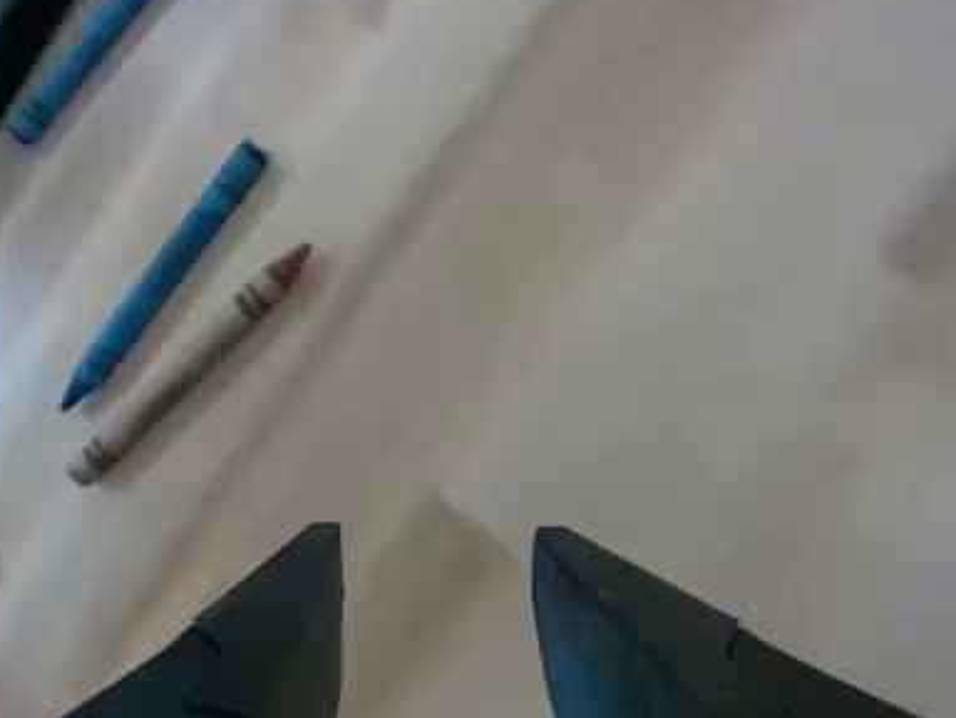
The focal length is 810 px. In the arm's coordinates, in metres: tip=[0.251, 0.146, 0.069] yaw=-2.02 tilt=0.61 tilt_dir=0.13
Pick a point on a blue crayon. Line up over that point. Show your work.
Blue crayon: at (242, 172)
Going straight down, the gripper lands at: (538, 553)
Error right in the picture ≈ -0.075 m
Error up in the picture ≈ 0.102 m
Picture right, in the arm's axes = (cos(yaw), sin(yaw)) = (cos(-2.02), sin(-2.02)) = (-0.434, -0.901)
Picture up, in the arm's axes = (-sin(yaw), cos(yaw)) = (0.901, -0.434)
Move = error right × picture right + error up × picture up = -0.075 × (-0.434, -0.901) + 0.102 × (0.901, -0.434) = (0.124, 0.023) m
New position = tip + move = (0.251, 0.146) + (0.124, 0.023) = (0.375, 0.169) m
Length of the move = √(0.124² + 0.023²) = 0.126 m
Already lined up (within 0.02 m)? 0.126 ≥ 0.02, so no
